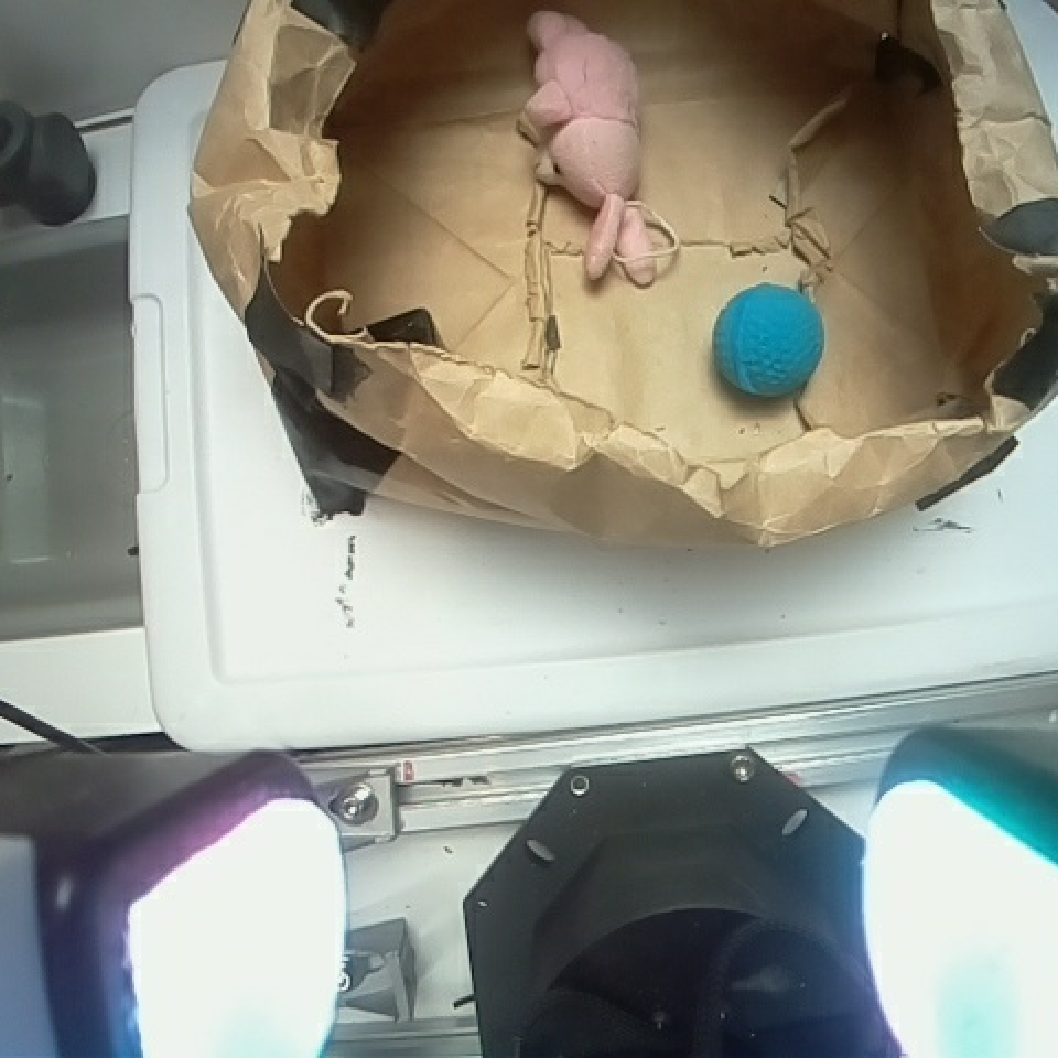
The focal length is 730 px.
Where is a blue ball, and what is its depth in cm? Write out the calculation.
Location: (765, 340)
Endpoints: (768, 283), (768, 397)
Size in the image = 397 - 283 = 114 px
Real size ≈ 4.3 cm
Distance from the camera = focal length × real size / size in the image = 730 × 4.3 / 114 = 27.5 cm
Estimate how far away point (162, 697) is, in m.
0.292
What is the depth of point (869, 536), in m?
0.288
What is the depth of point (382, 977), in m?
0.271
